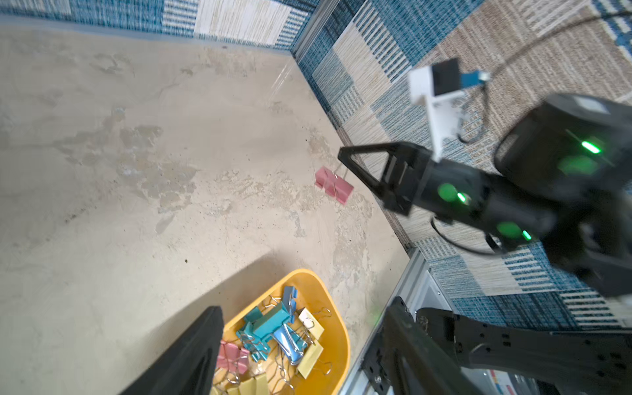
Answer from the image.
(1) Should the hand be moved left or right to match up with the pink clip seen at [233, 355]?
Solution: Left
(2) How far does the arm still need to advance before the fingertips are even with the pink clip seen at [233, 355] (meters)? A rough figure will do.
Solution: Around 0.11 m
